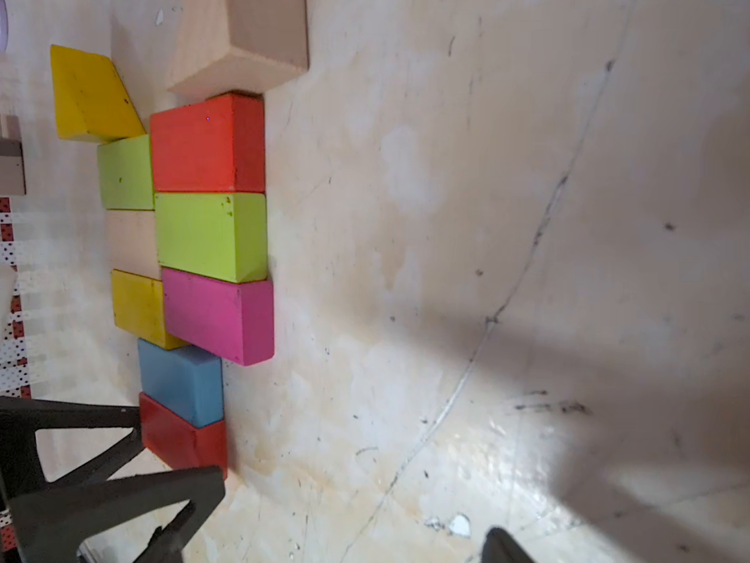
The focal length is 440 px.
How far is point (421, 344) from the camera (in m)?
0.126
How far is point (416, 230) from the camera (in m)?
0.122
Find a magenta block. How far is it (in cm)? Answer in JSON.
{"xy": [221, 317], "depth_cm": 16.9}
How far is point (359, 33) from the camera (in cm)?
12.6
